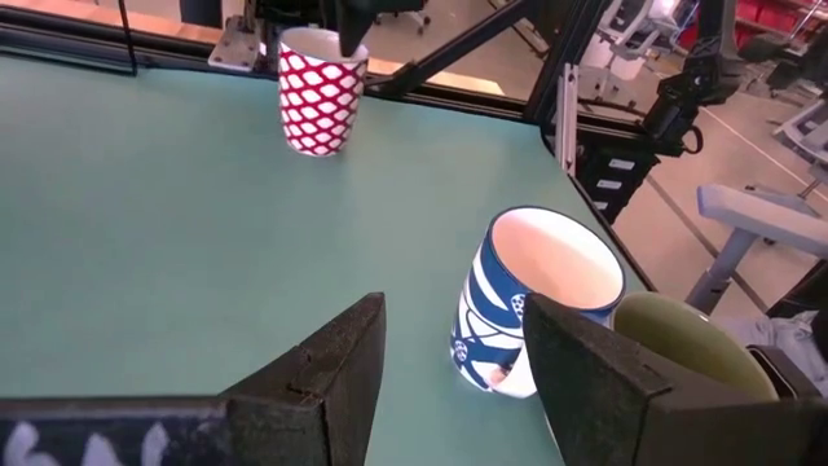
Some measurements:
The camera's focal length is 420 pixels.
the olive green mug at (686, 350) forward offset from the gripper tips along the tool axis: 12.5 cm
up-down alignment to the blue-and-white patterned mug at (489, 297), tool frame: 5.6 cm down
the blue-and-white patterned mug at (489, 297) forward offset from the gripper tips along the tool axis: 11.2 cm
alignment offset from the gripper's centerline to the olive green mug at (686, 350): 15.8 cm to the right; 10.0 cm down
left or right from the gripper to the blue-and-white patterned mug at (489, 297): right
